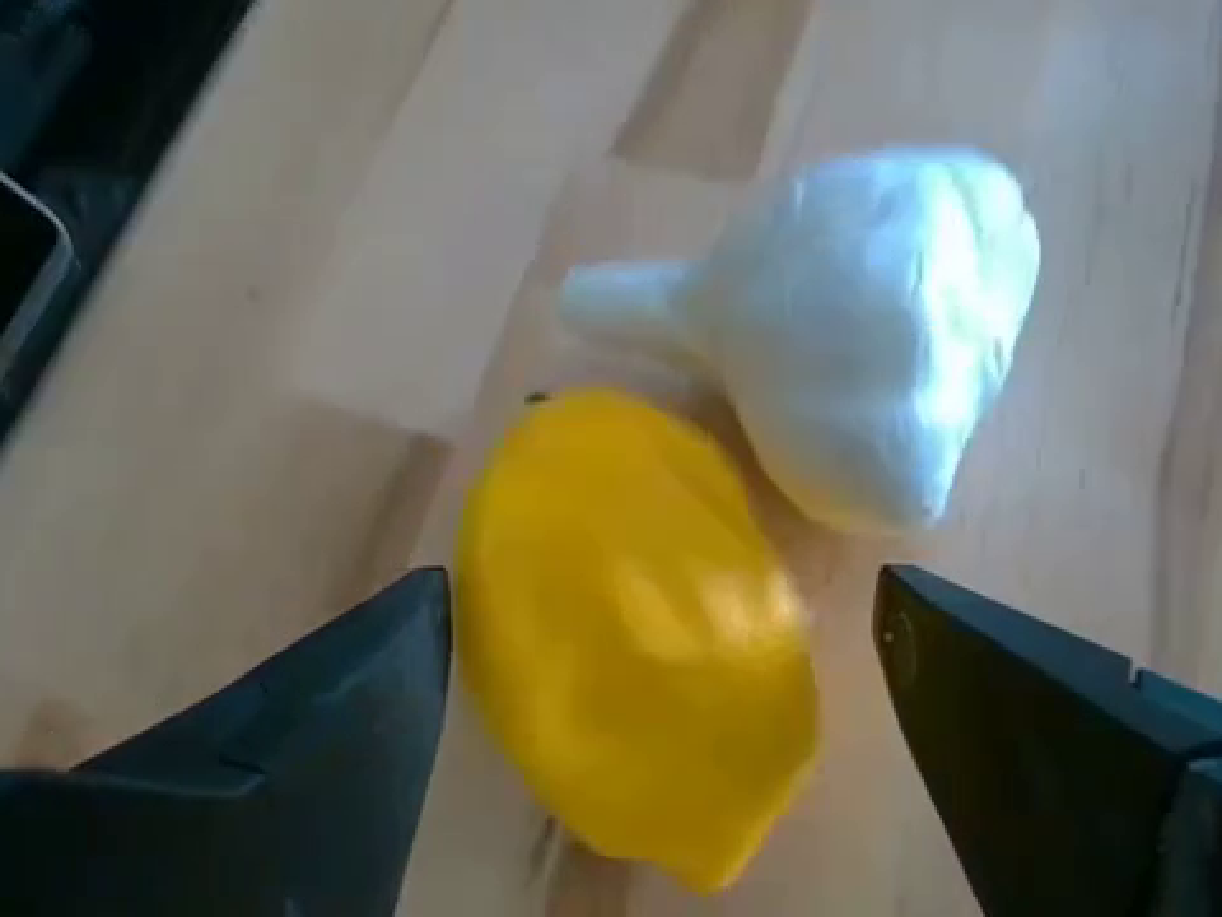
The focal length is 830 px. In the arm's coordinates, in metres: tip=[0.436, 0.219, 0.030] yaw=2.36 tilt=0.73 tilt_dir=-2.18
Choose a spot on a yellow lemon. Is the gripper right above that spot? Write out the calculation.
Yellow lemon: at (627, 607)
Going straight down, the gripper lands at: (681, 600)
Offset right in the image ≈ -0.006 m
Offset up in the image ≈ -0.003 m
Image right, in the arm's axes = (cos(yaw), sin(yaw)) = (cos(2.36), sin(2.36)) = (-0.710, 0.704)
Image up, in the arm's axes = (-sin(yaw), cos(yaw)) = (-0.704, -0.710)
Move = offset right × image right + offset up × image up = -0.006 × (-0.710, 0.704) + (-0.003) × (-0.704, -0.710) = (0.006, -0.002) m
New position = tip + move = (0.436, 0.219) + (0.006, -0.002) = (0.442, 0.217) m
Length of the move = √(0.006² + (-0.002)²) = 0.006 m
Lined up (within 0.02 m)? 0.006 < 0.02, so yes
